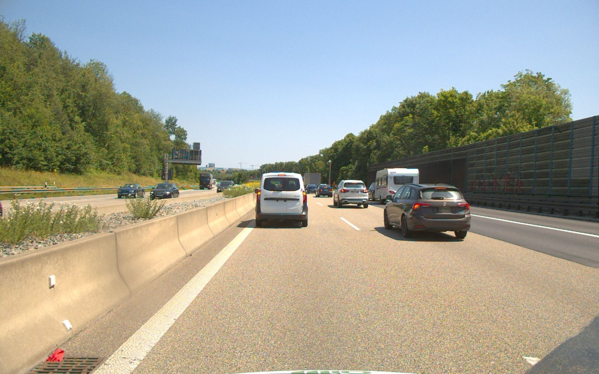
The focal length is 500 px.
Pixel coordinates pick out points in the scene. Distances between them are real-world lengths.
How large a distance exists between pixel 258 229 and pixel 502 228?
26.2 ft

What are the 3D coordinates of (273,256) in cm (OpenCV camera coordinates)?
(-61, 139, 1011)

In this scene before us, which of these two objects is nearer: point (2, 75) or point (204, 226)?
point (204, 226)

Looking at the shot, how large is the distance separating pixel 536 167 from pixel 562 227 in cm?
1579

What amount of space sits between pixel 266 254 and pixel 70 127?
6553 centimetres

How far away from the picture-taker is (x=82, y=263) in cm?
539

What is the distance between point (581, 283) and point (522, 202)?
24.4m

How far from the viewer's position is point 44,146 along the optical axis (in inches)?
2341

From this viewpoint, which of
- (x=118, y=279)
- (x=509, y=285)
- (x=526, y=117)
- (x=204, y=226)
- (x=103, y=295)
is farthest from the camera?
(x=526, y=117)

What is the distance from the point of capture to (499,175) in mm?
37216

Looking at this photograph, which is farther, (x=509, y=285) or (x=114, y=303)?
(x=509, y=285)

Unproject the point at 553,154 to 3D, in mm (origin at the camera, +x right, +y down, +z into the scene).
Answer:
(14753, -1677, 29839)

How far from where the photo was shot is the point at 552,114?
162 ft

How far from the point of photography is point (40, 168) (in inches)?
2362

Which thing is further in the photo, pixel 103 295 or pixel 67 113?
pixel 67 113

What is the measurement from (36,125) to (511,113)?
170 ft

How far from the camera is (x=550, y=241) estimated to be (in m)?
13.2

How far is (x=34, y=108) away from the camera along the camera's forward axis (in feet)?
212

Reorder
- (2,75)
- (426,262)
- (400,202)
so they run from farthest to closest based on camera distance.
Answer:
(2,75) → (400,202) → (426,262)

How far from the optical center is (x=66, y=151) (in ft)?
217

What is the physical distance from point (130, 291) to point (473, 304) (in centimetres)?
432

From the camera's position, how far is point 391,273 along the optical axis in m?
8.29

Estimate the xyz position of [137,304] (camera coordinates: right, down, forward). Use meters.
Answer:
(-2.00, 1.38, 6.06)
